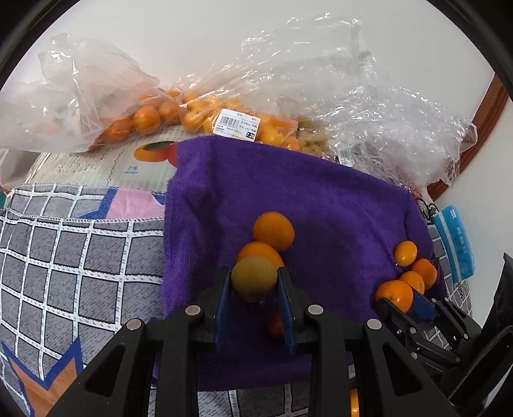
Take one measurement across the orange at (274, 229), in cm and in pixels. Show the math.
Actual size ≈ 3.3 cm
Endpoints: (256, 220), (293, 240)
Size in pixels = √((293 − 256)² + (240 − 220)²) = 42 px
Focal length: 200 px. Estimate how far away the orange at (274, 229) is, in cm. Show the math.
Distance from the camera = focal length × actual size ÷ size in pixels = 200 × 3.3 ÷ 42 = 15.7 cm
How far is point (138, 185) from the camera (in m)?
0.17
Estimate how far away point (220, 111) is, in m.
0.22
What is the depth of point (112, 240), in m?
0.14
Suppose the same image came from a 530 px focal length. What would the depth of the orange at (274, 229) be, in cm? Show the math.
Distance from the camera = focal length × actual size ÷ size in pixels = 530 × 3.3 ÷ 42 = 41.6 cm
